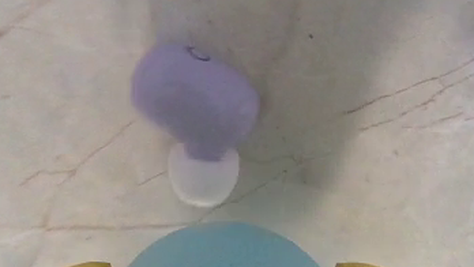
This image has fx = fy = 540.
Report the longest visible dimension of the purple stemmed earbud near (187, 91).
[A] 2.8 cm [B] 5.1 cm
[A] 2.8 cm
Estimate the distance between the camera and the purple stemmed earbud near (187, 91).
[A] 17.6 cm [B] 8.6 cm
[B] 8.6 cm
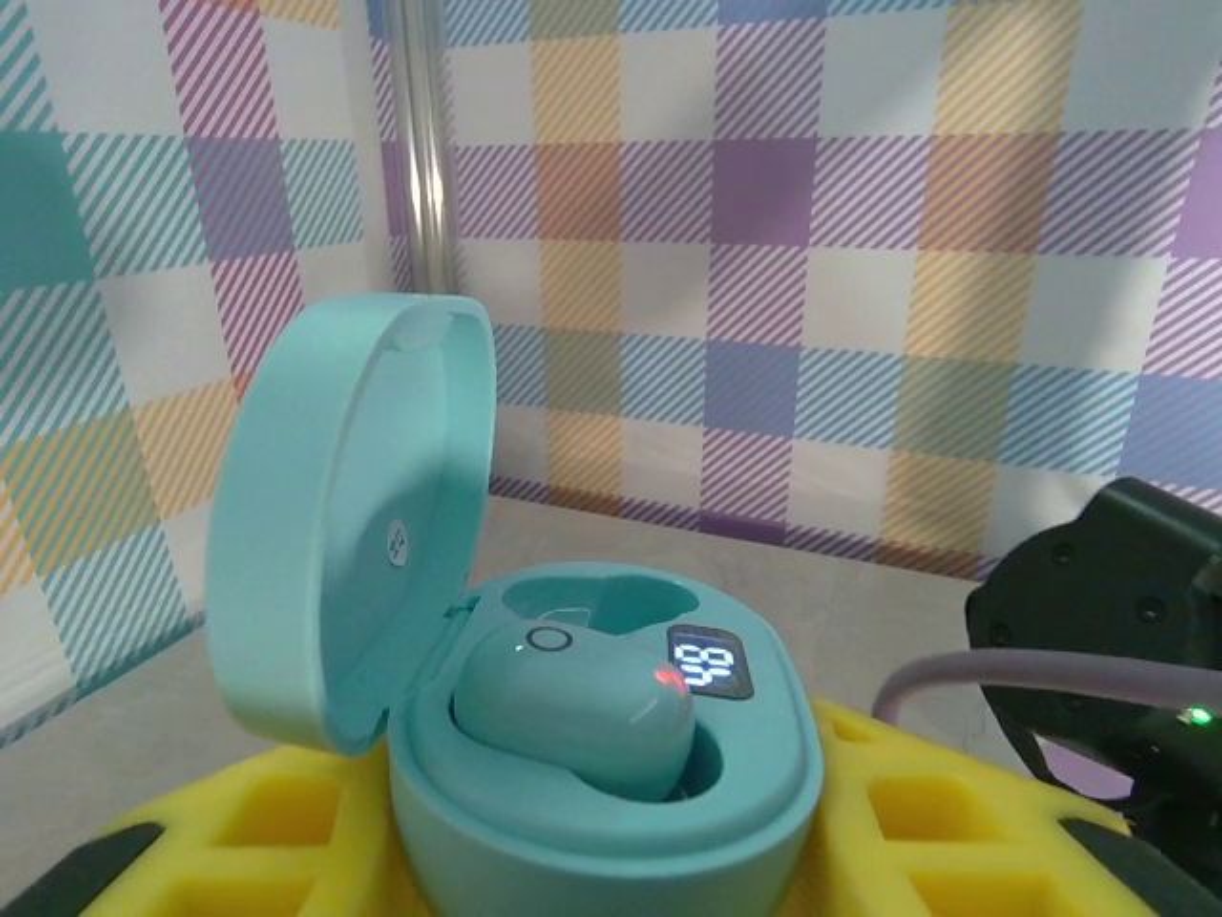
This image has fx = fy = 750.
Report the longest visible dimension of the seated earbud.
2.0 cm
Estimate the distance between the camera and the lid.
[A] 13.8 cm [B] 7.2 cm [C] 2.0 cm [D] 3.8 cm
[B] 7.2 cm
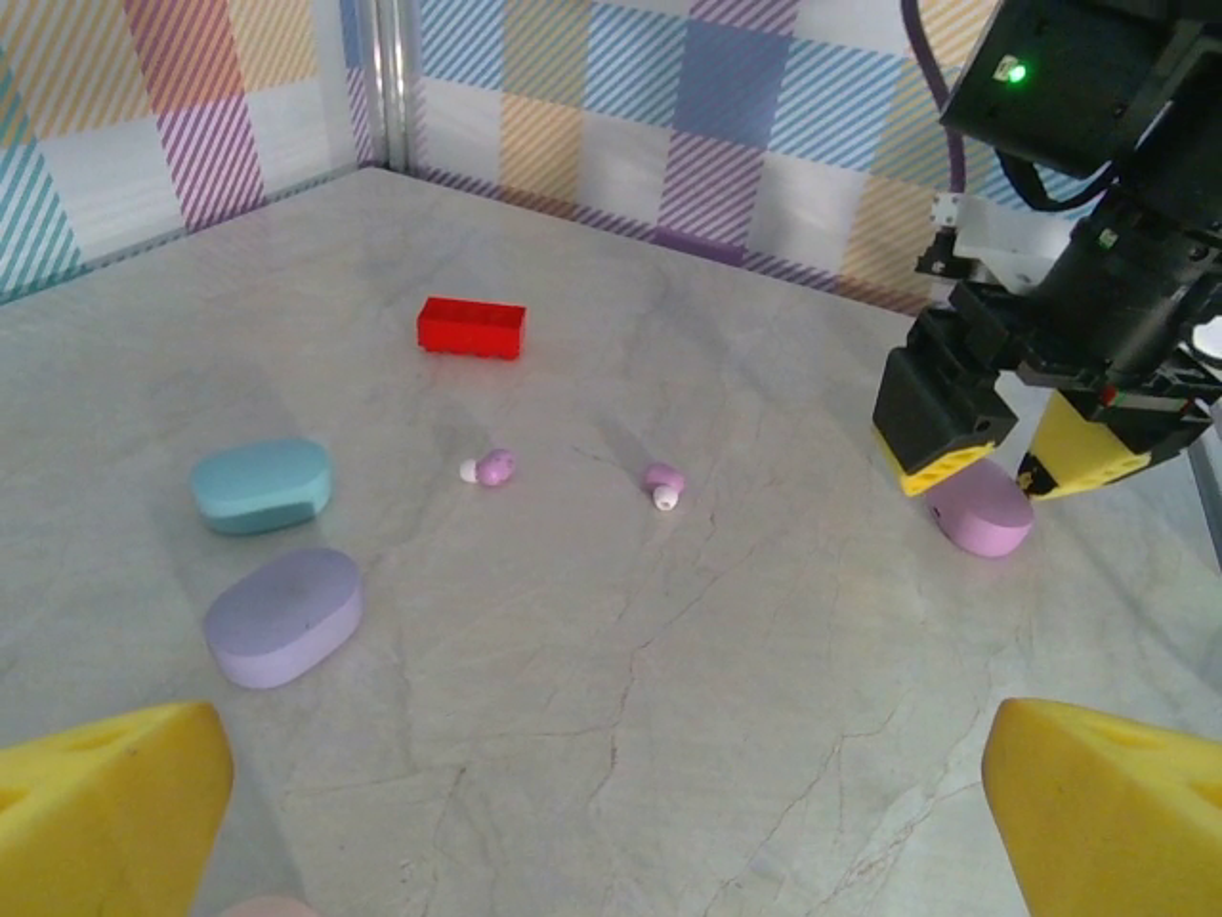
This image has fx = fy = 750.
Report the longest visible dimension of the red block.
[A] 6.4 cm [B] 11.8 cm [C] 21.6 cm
[A] 6.4 cm
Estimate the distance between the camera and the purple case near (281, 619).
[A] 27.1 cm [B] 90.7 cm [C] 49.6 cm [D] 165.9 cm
[A] 27.1 cm
